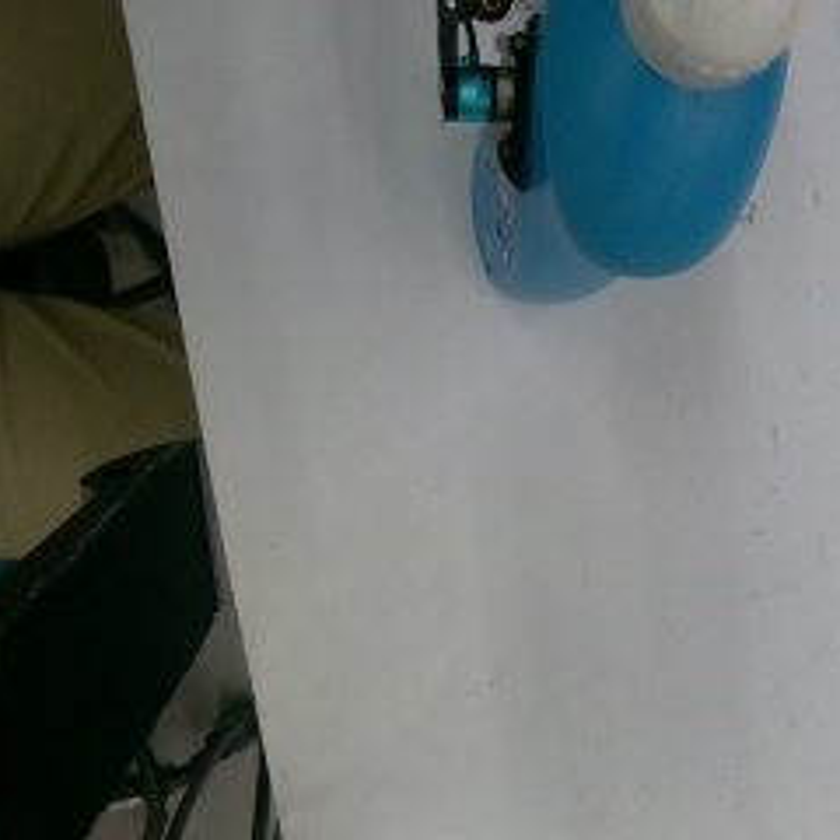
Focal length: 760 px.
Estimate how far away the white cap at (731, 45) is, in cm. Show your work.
True size ~ 2.6 cm
Edge pixels: (635, 45), (785, 45)
Size in the image = 785 - 635 = 150 px
Distance from the camera = focal length * true size / size in the image = 760 * 2.6 / 150 = 13.2 cm
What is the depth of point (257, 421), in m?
0.312
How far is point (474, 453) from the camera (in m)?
0.318
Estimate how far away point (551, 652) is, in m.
0.319
